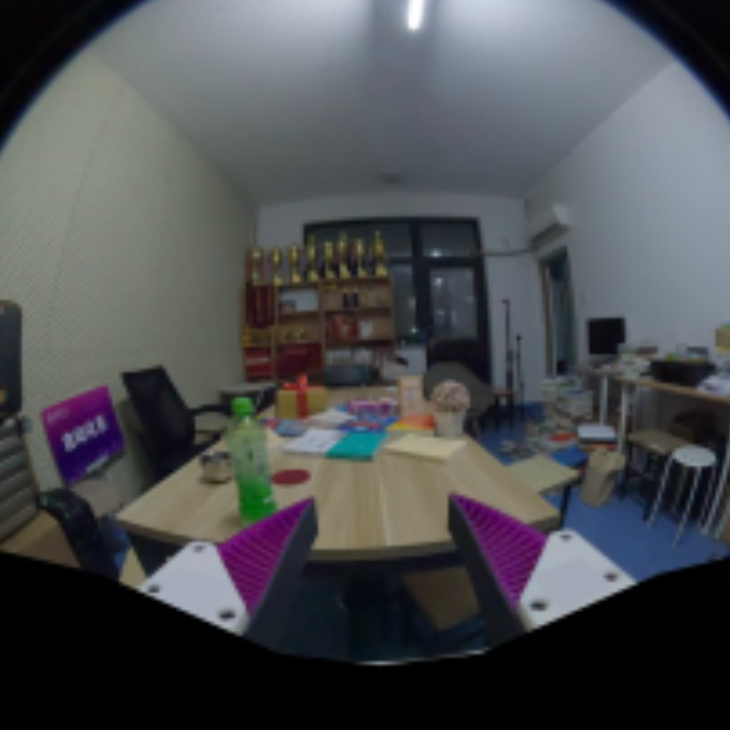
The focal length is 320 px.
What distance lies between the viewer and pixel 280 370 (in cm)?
360.3

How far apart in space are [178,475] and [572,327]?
3.868 meters

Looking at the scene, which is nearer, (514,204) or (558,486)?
(558,486)

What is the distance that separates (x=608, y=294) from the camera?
2.167m

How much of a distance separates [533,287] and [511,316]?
1.826ft

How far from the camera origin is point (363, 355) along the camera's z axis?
3.530 m

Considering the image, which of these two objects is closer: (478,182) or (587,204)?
(587,204)

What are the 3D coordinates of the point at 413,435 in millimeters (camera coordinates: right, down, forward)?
(140, 203, 892)

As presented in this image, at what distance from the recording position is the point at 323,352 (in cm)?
366.3

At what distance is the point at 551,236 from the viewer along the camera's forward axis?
3.150m

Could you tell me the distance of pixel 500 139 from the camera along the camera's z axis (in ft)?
7.432

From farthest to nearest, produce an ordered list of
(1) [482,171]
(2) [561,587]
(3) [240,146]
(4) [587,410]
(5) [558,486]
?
(1) [482,171], (3) [240,146], (4) [587,410], (5) [558,486], (2) [561,587]

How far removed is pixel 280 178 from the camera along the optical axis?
311.0cm

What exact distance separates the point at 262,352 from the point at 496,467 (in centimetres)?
340.7

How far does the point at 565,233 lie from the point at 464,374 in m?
2.029

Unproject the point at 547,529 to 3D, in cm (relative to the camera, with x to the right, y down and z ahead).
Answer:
(31.4, 28.4, 42.4)

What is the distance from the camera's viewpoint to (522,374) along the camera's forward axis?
3.855 m

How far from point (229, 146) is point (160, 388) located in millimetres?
2288

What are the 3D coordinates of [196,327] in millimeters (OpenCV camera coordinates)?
(-1546, -359, 2596)

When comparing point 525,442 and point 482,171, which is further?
point 482,171

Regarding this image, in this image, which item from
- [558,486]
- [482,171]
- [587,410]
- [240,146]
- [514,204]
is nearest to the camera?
[558,486]

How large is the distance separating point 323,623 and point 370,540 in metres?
1.131

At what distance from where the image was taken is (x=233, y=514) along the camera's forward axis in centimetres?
49.2
